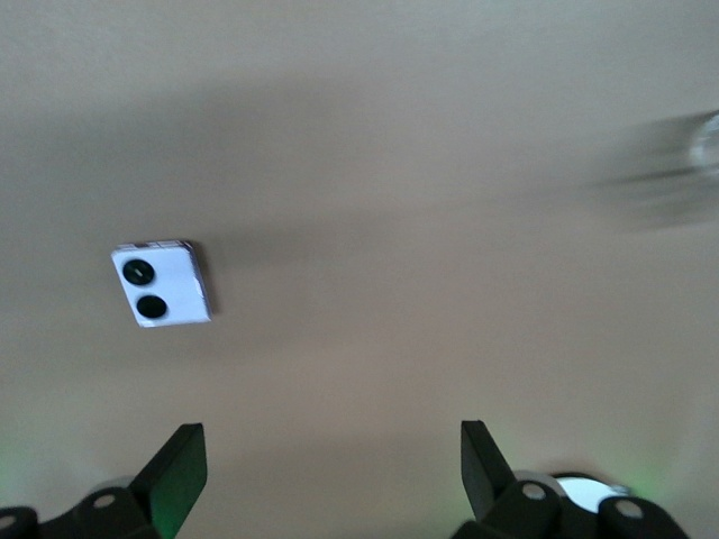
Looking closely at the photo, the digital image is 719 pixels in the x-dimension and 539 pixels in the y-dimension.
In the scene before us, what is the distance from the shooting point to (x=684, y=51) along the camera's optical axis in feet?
1.116

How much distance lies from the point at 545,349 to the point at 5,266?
570mm

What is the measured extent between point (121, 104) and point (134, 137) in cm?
2.7

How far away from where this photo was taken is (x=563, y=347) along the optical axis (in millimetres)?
483

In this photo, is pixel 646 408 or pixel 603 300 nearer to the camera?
pixel 603 300

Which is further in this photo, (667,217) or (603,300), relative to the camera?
(603,300)

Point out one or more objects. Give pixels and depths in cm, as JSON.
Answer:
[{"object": "phone", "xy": [164, 283], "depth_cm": 41.9}]

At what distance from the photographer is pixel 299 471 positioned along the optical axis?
580 mm

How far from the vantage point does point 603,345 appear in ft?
1.581

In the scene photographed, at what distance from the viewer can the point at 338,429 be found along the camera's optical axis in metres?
0.543

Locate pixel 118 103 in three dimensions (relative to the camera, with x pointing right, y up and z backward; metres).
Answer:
(-0.202, 0.139, -0.357)

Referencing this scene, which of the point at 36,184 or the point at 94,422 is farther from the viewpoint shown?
the point at 94,422

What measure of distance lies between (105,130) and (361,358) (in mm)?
331

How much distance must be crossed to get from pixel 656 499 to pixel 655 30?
61.7 centimetres

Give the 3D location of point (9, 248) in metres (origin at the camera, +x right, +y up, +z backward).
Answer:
(-0.343, 0.022, -0.419)

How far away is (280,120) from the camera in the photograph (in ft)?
1.195

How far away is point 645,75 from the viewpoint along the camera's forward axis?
34.9 centimetres

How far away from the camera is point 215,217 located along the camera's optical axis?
0.405m
